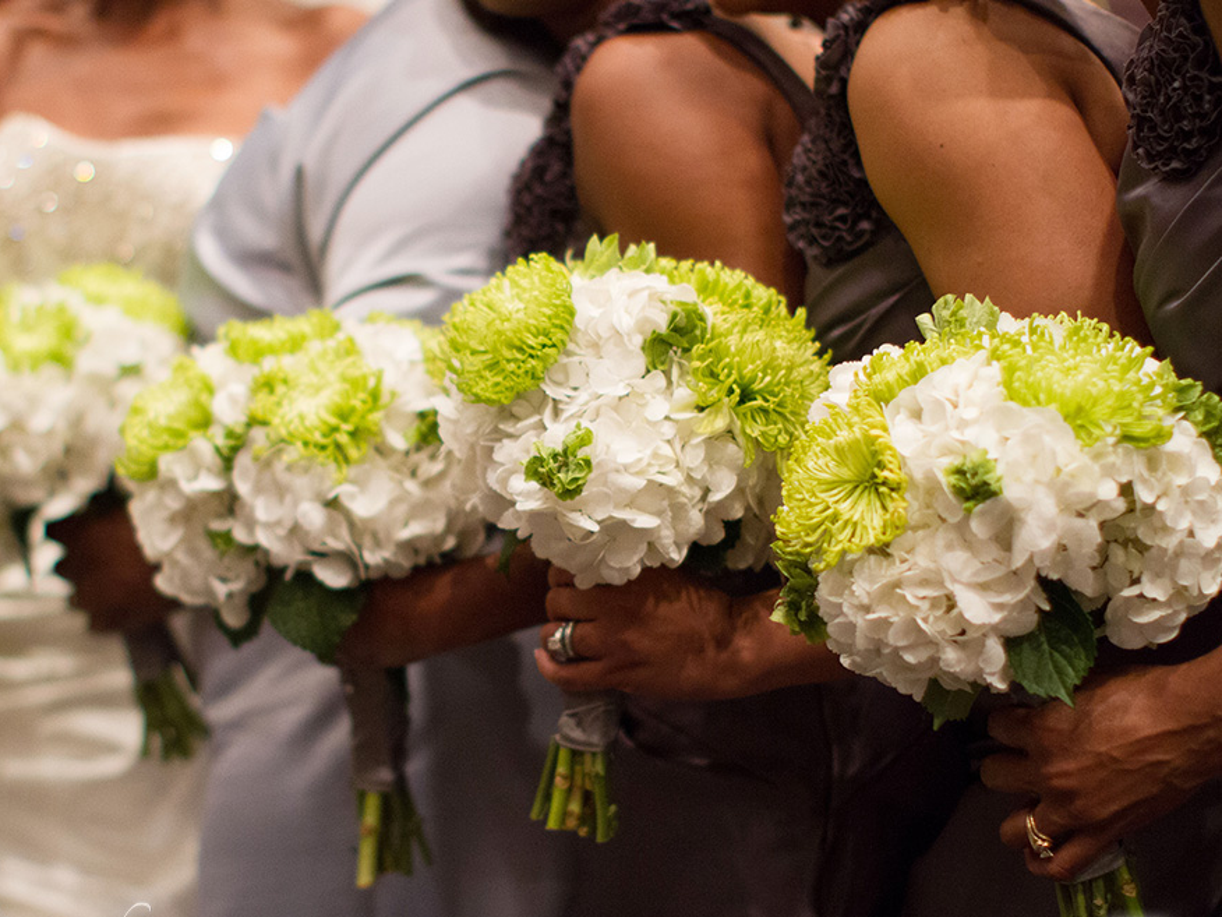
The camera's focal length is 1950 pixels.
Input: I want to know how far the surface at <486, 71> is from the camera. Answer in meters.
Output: It's 1.382m away.
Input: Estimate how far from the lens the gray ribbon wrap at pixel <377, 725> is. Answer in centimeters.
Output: Depth: 126.9cm.
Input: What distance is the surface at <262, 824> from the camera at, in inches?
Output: Approximately 55.9in.
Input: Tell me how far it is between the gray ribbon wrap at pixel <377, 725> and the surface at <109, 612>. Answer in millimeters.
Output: Straight line: 275mm.
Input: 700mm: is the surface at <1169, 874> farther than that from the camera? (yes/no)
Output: Yes.
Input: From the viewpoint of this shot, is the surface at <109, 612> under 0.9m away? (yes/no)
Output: No.
